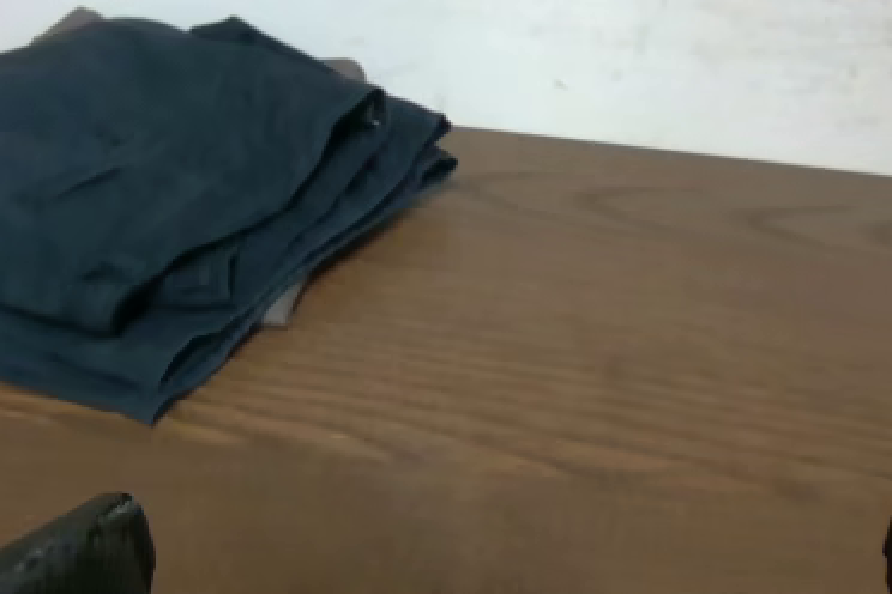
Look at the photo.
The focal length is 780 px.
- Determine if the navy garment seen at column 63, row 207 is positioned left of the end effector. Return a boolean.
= true
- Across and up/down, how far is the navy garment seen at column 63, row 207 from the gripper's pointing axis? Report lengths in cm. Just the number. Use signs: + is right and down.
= [-22.4, 7.1]
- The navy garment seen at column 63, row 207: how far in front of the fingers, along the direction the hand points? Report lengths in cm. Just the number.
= 27.8
